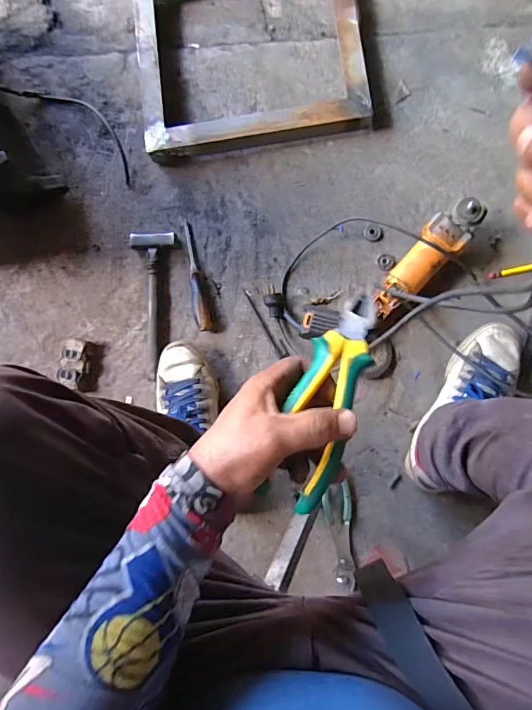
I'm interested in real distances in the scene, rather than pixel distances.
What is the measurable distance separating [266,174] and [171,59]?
0.29 metres

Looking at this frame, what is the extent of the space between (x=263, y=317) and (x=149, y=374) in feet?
0.73

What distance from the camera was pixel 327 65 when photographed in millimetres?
771

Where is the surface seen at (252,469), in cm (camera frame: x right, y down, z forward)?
(-0.8, 7.4, 27.7)

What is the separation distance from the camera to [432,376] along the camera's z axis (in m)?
0.70

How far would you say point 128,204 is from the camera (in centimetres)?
78.6

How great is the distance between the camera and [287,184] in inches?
29.71

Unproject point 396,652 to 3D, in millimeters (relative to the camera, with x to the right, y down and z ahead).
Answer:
(99, 223, 318)

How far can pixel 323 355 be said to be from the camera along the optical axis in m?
0.33

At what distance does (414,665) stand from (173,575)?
0.19m

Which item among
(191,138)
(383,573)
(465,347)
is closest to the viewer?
(383,573)

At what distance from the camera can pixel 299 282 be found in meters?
0.74

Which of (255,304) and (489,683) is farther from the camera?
(255,304)

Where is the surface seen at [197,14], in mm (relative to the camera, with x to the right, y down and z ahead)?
(-131, -652, 802)

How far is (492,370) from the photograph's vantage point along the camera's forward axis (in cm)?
63.4

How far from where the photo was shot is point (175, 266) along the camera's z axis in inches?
30.18

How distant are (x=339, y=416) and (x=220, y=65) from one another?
2.562 feet

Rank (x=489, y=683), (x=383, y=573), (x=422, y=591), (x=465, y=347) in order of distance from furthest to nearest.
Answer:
(x=465, y=347)
(x=383, y=573)
(x=422, y=591)
(x=489, y=683)

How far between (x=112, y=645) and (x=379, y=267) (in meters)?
0.64

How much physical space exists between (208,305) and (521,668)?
61.7 centimetres

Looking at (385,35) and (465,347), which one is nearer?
(465,347)

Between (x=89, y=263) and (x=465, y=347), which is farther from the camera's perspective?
(x=89, y=263)

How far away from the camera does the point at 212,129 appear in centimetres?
73.2
